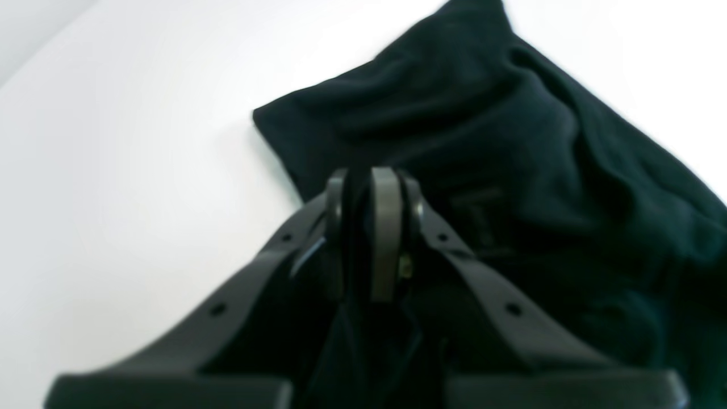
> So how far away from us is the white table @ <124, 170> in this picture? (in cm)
27.8 cm
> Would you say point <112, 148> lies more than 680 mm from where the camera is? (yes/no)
No
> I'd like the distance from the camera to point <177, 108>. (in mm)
285 mm
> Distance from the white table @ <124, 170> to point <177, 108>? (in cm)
7.3 cm
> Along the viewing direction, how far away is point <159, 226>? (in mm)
249 mm
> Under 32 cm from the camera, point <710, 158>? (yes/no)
Yes
